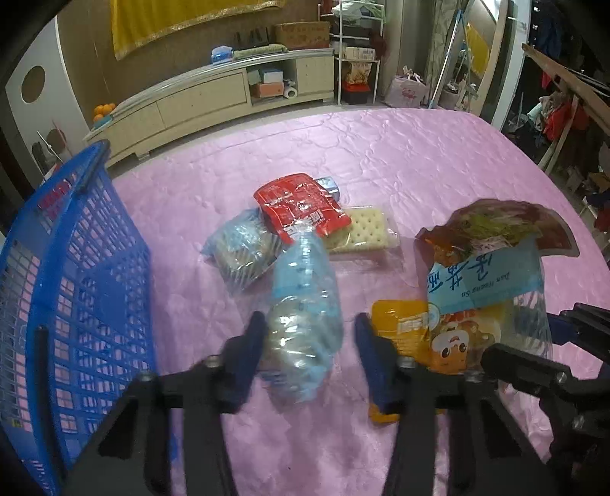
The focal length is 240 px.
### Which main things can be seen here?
Snack packages, blue basket, pink quilted cover, black gripper, low cabinet, yellow cloth, white rack

### How far off is the red packet at column 299, row 206 from whoever took this picture? Give it in cm. Format: JSON
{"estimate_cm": 19.2}

### How far back from the lens is the orange cartoon pouch at column 422, row 336? Give it in cm. Format: JSON
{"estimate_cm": 14.7}

### please estimate depth for the cracker pack at column 362, row 231
Give it in cm. Format: JSON
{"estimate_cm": 18.9}

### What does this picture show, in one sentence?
A black gripper is positioned over a pink quilted surface with several packaged snacks on it and a blue plastic basket to the left.

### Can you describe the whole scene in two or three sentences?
Several colourful food packages lie on a pink quilted cover, with a blue plastic basket on the left and black gripper fingers in the foreground. Behind them is a long, pale low cabinet with boxes and other items on it, below a hanging yellow cloth. A white rack and assorted clutter fill the rest of the background.

